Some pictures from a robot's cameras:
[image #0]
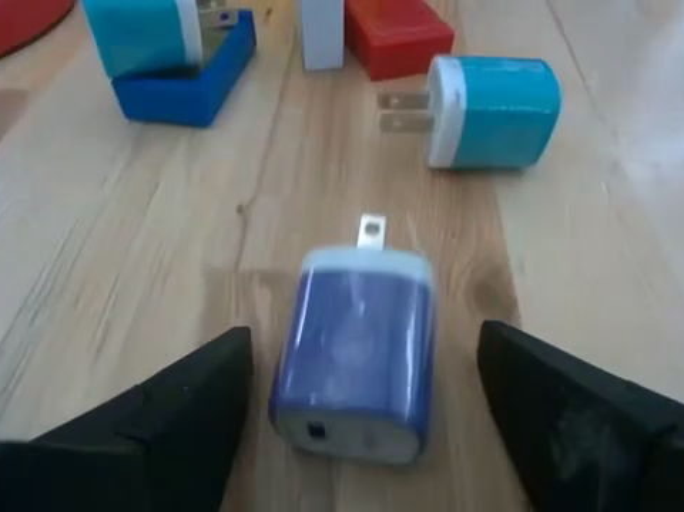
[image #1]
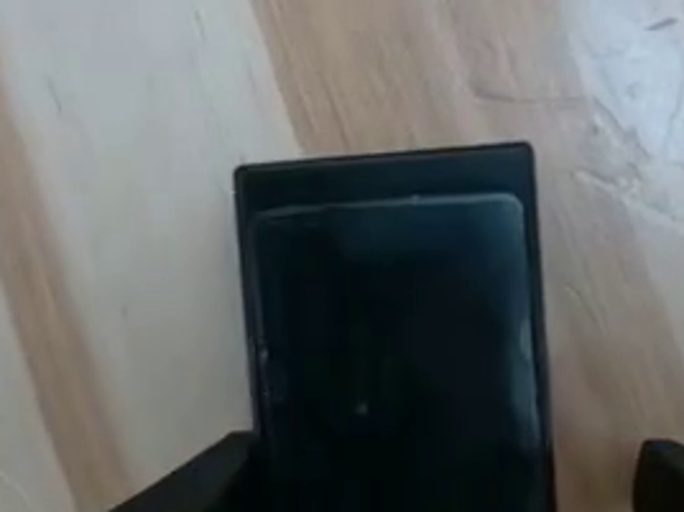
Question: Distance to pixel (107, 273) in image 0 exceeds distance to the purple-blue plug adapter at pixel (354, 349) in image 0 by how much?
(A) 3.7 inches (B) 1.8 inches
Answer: B

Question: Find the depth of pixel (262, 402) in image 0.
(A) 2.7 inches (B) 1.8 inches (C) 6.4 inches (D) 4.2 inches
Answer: D

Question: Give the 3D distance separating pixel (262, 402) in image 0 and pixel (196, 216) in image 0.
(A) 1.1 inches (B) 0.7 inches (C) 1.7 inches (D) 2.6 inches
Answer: D

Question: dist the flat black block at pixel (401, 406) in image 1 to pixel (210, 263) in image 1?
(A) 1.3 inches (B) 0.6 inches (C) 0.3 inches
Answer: A

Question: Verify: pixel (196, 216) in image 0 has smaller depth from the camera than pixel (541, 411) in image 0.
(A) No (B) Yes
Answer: A

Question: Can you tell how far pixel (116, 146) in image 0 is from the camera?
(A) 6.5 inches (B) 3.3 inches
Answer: A

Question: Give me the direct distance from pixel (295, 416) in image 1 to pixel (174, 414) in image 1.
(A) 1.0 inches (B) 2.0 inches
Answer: A

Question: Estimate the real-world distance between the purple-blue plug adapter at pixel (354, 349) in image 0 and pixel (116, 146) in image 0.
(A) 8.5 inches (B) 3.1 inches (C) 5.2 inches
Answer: C

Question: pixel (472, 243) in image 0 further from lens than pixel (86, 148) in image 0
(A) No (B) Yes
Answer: A

